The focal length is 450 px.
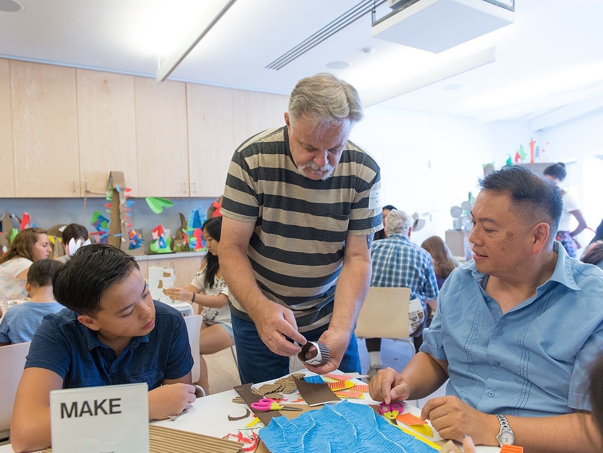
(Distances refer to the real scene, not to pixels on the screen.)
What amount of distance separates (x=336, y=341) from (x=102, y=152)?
4.67 m

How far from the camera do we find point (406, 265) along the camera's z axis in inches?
132

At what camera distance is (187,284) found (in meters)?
5.57

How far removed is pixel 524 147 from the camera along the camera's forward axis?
897 cm

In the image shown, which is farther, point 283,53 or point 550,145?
point 550,145

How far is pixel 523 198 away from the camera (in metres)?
1.22

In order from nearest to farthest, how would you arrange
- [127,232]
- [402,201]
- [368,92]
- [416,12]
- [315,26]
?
1. [416,12]
2. [315,26]
3. [127,232]
4. [368,92]
5. [402,201]

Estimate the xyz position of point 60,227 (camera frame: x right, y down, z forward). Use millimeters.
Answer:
(-2748, 13, 5241)

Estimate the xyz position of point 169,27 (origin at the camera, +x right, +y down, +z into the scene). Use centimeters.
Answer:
(-119, -181, 415)

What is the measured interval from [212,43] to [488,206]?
3.93 m

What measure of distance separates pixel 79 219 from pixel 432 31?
171 inches

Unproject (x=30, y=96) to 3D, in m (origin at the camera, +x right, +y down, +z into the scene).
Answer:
(-2.86, -1.37, 4.84)

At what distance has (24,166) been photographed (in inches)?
190

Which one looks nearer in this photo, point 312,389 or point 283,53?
point 312,389

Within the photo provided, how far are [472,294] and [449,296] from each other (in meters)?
0.07

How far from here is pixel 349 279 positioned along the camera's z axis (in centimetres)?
150

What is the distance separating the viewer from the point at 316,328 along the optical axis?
63.3 inches

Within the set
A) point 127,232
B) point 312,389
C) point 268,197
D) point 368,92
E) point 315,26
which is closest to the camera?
point 312,389

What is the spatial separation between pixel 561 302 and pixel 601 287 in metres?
0.10

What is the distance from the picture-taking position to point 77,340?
50.1 inches

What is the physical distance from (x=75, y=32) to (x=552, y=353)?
4.61 metres

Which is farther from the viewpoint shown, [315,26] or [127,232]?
[127,232]

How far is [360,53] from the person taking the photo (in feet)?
16.0
